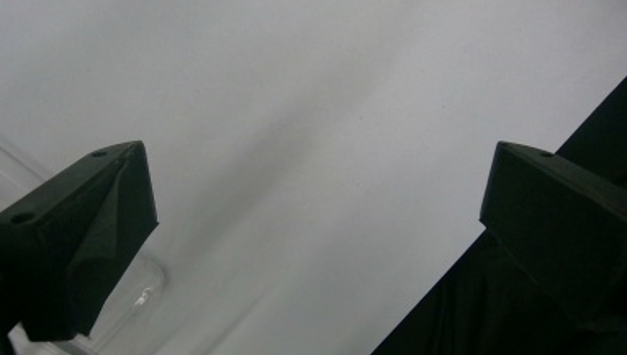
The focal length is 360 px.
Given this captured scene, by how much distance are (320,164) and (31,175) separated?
12.7cm

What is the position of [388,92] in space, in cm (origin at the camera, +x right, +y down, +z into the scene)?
(3.8, -4.3, 18.1)

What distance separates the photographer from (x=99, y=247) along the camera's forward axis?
0.071m

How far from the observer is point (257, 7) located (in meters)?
0.159

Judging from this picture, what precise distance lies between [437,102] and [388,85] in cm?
2.9

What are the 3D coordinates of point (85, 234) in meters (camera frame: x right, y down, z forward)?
(-0.043, 0.011, 0.066)

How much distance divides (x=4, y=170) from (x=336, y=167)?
14.6 centimetres

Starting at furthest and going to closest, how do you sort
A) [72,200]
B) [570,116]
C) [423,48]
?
[570,116] → [423,48] → [72,200]

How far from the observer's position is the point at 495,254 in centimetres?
29.8

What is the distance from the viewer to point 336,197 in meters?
0.182

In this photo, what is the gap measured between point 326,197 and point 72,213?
0.423 ft

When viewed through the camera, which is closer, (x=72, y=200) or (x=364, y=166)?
(x=72, y=200)

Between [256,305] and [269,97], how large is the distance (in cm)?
10.4

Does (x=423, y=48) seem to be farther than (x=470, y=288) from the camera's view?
No

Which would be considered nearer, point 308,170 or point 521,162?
point 521,162

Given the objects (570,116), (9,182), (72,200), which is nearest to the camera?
(72,200)

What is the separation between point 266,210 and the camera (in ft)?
0.573

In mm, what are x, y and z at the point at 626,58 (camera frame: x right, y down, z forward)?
(183, -70, 212)

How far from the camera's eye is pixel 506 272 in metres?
0.295

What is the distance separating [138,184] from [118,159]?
1.0cm

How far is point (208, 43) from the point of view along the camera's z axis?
6.16 inches

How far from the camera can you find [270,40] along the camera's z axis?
16.3 cm

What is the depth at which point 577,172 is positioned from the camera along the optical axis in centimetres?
7.7
